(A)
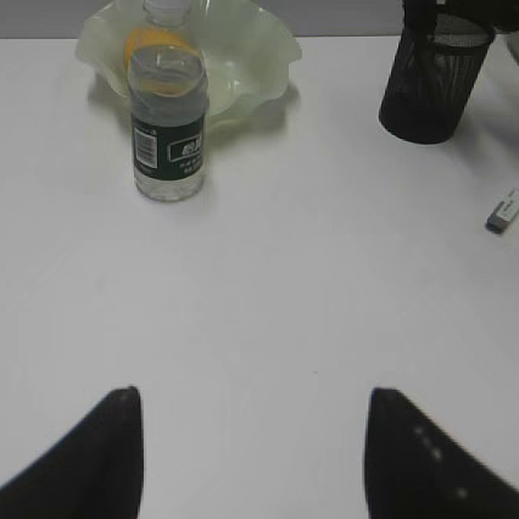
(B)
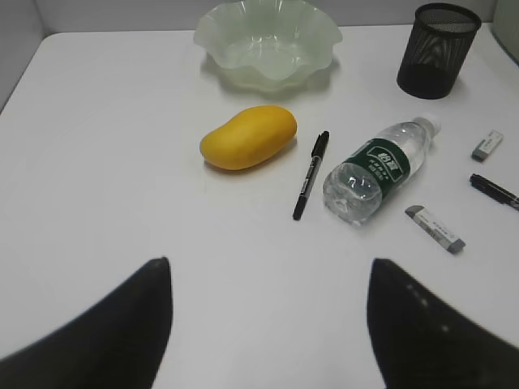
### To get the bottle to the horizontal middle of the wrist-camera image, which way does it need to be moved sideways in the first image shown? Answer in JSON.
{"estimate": "right"}

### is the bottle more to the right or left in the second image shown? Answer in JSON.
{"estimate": "right"}

